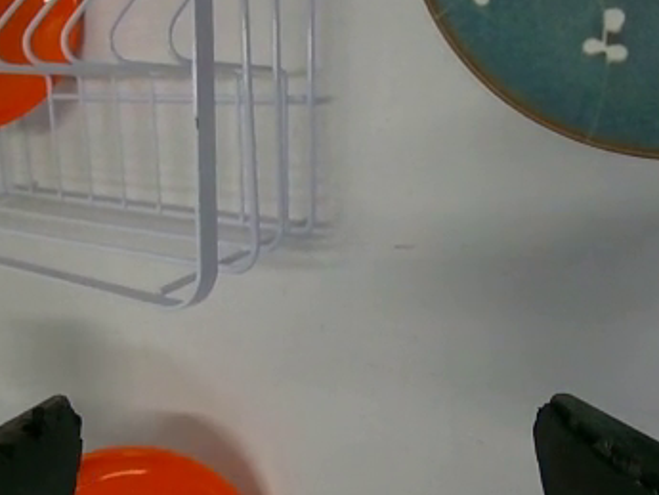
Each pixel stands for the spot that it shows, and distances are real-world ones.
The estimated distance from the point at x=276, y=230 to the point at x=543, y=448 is 0.27 m.
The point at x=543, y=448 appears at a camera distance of 0.14 m.
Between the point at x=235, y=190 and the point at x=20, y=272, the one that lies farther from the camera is the point at x=20, y=272.
